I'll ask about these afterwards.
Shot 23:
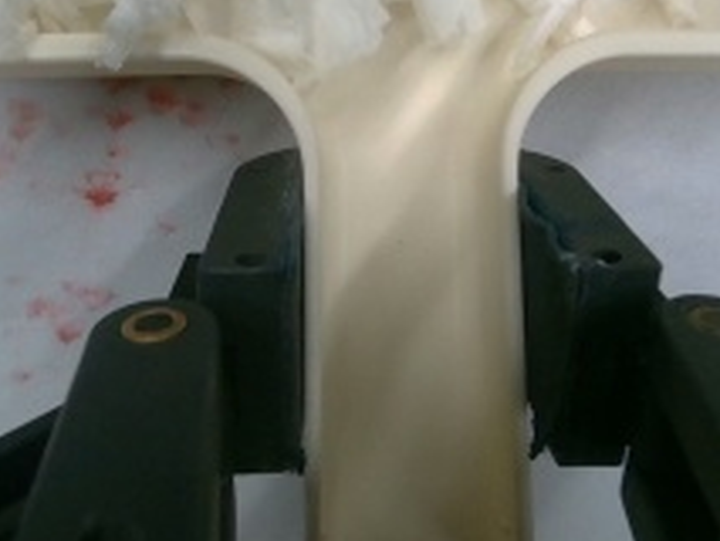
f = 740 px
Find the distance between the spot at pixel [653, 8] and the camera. 9 cm.
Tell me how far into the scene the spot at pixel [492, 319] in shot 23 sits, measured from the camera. 9 cm.
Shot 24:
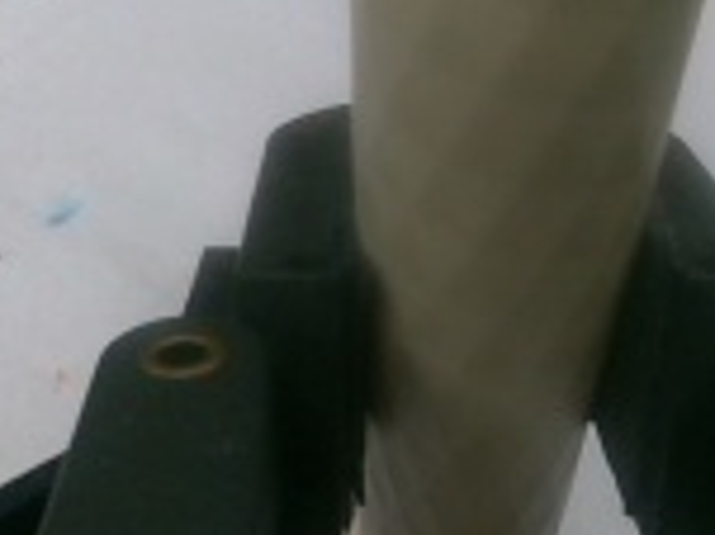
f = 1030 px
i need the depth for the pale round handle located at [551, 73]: 6 cm.
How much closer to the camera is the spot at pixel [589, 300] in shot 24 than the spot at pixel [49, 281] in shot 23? 3 cm.
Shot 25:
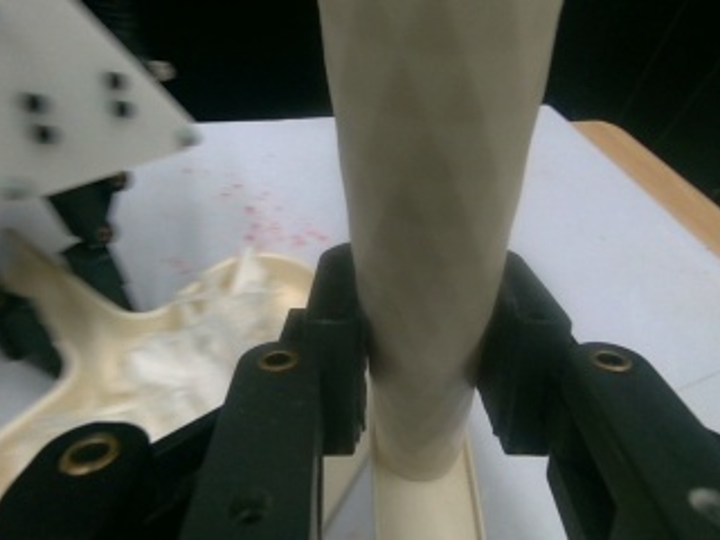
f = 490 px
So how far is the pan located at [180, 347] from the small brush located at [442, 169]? 18 cm.
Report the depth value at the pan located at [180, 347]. 21 cm.
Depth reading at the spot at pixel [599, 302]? 29 cm.
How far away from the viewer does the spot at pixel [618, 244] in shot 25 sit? 33 cm.
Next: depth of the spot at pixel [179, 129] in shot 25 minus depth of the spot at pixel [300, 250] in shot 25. -13 cm.
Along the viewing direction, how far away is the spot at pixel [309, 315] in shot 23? 8 cm.
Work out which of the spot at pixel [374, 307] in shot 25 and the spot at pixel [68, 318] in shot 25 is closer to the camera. The spot at pixel [374, 307] in shot 25.
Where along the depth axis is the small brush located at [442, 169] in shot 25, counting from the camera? 6 cm.
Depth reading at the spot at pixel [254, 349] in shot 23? 7 cm.
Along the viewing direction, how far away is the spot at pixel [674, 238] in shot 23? 11 cm.
